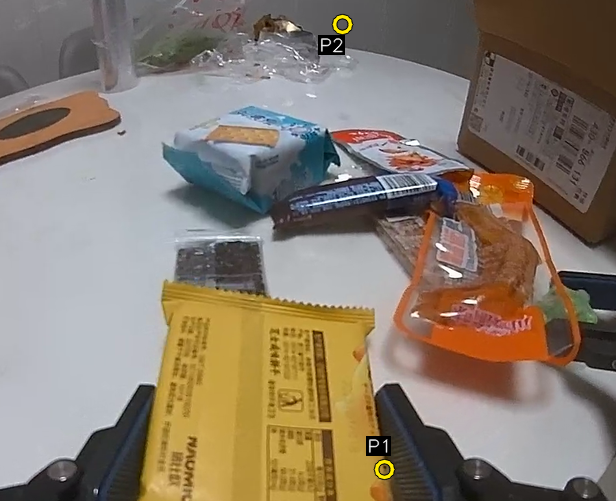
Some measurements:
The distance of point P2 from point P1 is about 139 cm.
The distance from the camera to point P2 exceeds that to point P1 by 111 cm.
